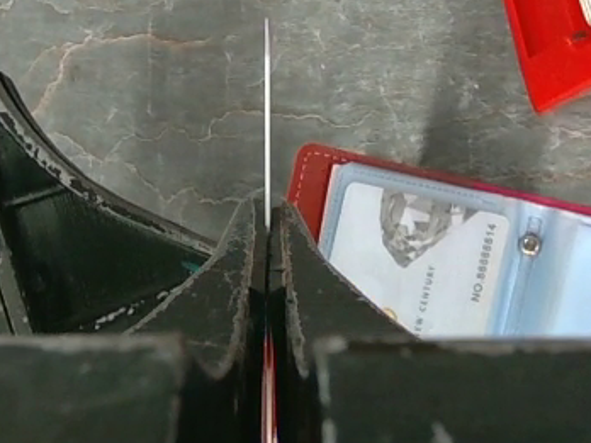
**Along the tool's pointing axis, how far past the tip is the white VIP credit card?**
2.6 cm

**Sideways distance, fingertips to the white VIP credit card?
[A] left 5.1 cm
[B] right 5.1 cm**
B

